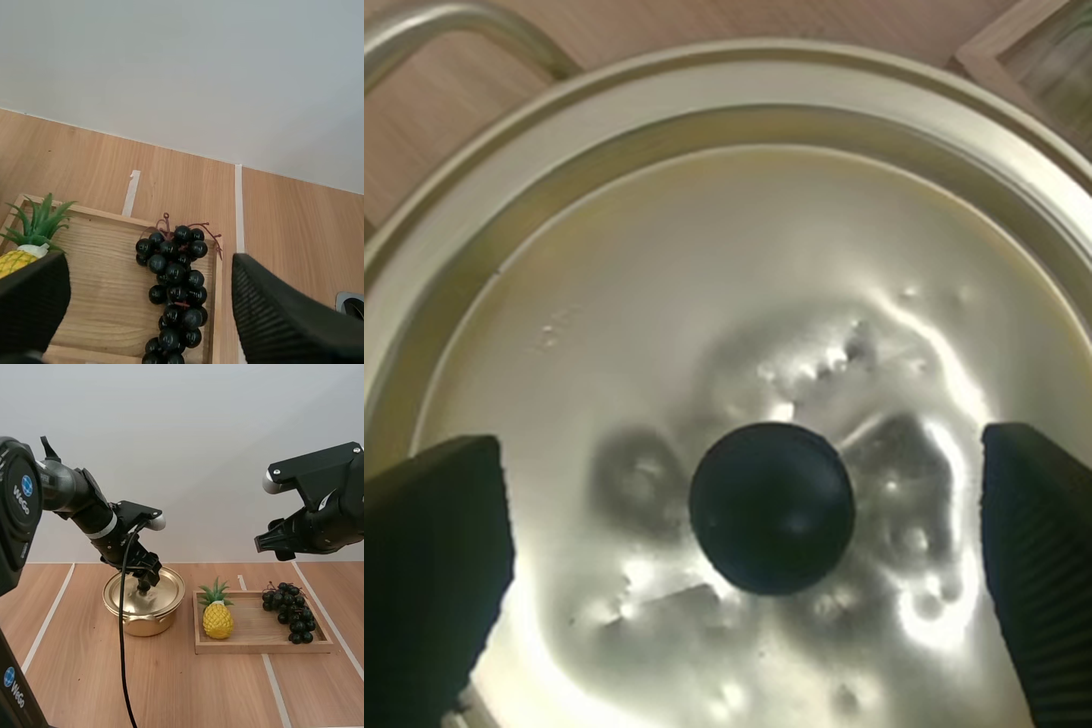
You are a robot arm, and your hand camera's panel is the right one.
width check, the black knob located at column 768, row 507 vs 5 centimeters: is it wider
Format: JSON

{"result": false}

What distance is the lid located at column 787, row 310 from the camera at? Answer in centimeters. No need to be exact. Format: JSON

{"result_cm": 15}

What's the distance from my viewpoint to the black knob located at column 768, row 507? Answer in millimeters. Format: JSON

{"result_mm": 119}

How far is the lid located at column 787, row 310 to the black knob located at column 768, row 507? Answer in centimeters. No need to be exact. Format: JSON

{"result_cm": 4}

